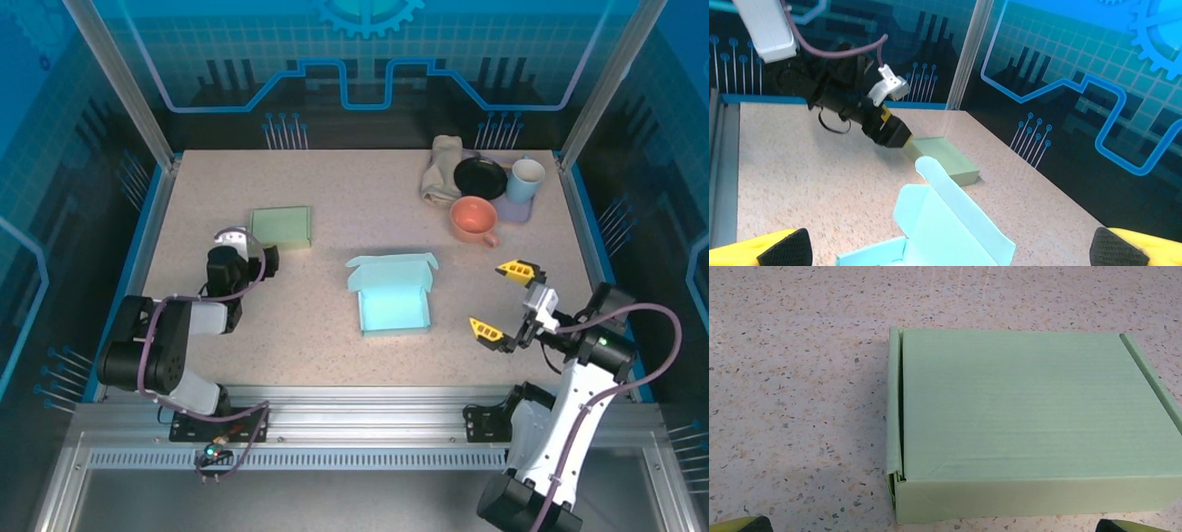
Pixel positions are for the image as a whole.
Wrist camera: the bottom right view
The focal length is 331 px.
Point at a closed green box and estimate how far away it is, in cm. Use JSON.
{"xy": [1030, 424], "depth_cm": 16.0}
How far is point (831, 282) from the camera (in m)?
0.301
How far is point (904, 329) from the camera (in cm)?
19.9
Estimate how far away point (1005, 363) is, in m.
0.186
